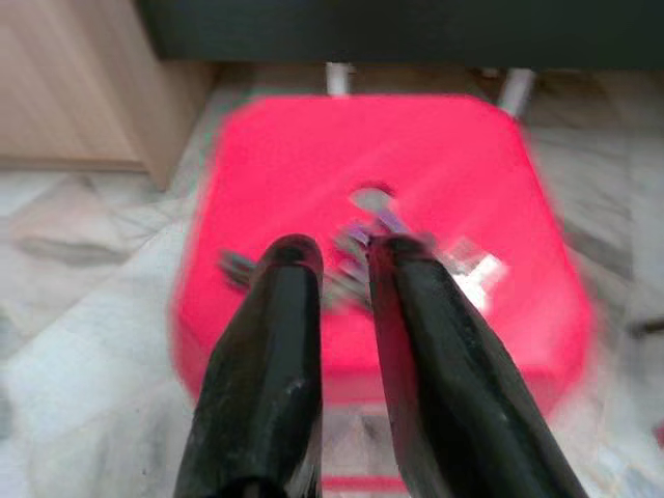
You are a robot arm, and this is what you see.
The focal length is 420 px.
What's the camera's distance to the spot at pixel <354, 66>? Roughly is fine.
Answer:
119 centimetres from the camera.
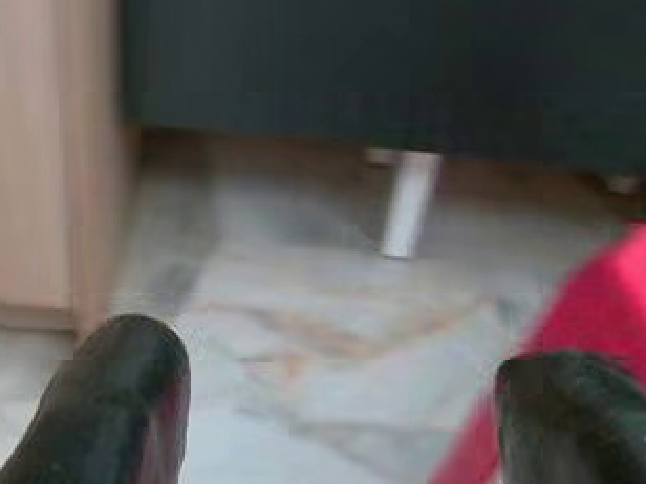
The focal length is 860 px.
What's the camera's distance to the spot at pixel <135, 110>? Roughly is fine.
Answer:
91 centimetres from the camera.
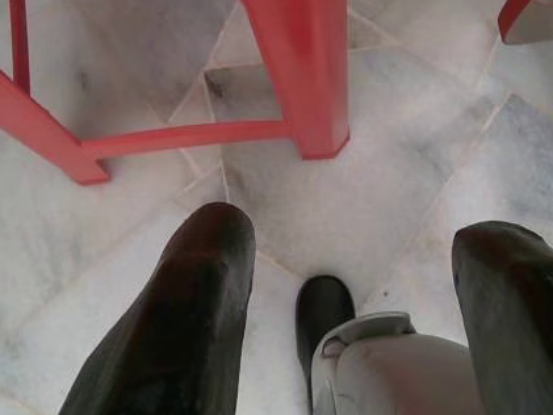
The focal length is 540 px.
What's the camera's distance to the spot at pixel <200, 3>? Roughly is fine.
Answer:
67 centimetres from the camera.
